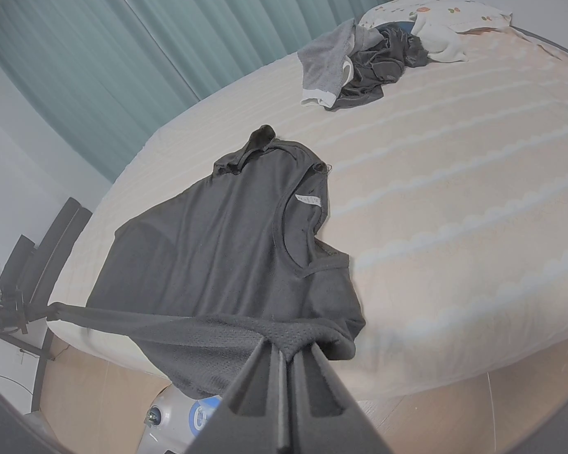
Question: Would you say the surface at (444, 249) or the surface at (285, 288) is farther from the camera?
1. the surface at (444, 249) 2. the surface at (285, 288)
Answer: 2.

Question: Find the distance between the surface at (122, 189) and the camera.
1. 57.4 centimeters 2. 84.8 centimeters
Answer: 2.

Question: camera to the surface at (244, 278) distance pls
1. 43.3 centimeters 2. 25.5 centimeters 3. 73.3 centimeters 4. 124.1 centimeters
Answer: 2.

